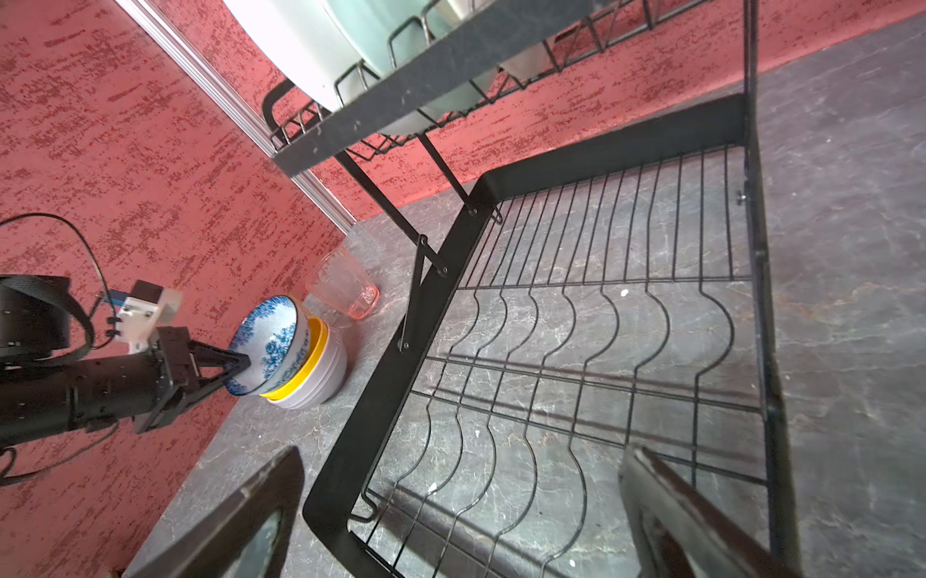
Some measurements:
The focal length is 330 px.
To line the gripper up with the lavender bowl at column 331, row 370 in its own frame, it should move 16 cm left and 20 cm down.
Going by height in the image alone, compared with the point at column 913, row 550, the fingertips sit higher.
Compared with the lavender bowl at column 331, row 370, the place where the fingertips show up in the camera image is lower.
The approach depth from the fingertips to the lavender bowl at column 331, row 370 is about 27 cm.
